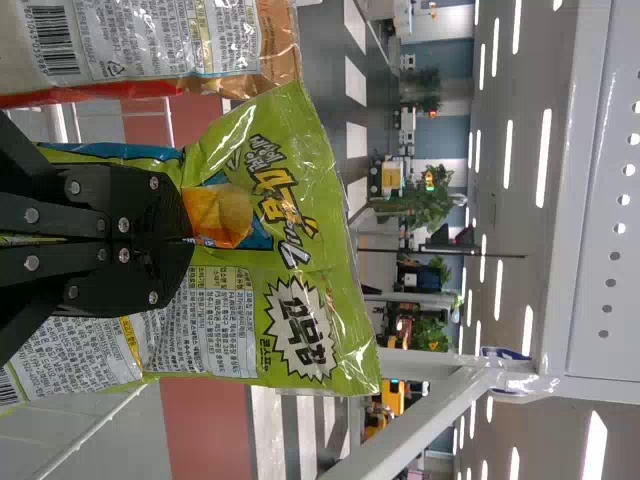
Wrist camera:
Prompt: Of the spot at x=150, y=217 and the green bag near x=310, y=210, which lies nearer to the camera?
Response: spot at x=150, y=217

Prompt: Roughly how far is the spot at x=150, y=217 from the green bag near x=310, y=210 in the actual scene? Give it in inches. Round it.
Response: 3

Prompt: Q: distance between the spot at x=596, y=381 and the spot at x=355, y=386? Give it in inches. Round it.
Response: 6

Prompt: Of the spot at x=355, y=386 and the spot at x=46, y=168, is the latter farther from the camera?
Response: Nope

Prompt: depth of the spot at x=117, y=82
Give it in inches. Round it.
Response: 8

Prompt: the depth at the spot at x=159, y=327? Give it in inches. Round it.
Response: 8

